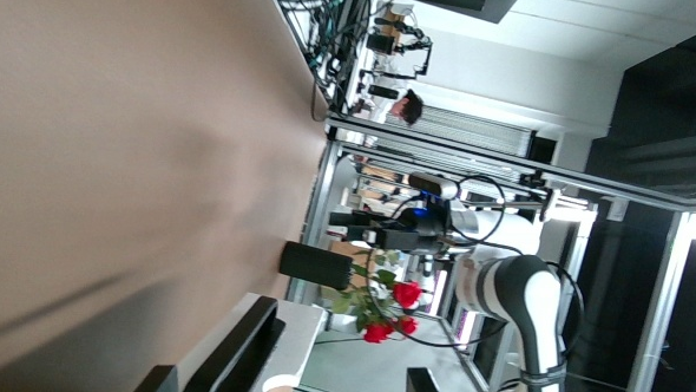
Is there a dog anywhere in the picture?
No, there's no dog.

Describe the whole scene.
The picture is turned on its side and shows an indoor workspace with a white and dark robot arm beside a metal frame. Red flowers with green leaves are near the arm, and a plain tan surface fills much of the left side. A person with dark hair and a tangle of cables can be seen in the background.

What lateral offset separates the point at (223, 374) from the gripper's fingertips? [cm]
4.4 cm left

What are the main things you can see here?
Robot arm, red flowers, metal frame, cables, a person, black cylinder

